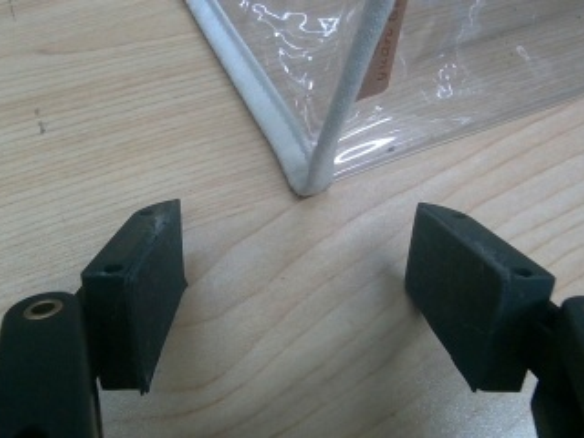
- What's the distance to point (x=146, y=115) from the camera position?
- Around 131mm.
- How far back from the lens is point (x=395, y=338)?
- 101mm from the camera.
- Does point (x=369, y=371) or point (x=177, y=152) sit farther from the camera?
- It's point (x=177, y=152).
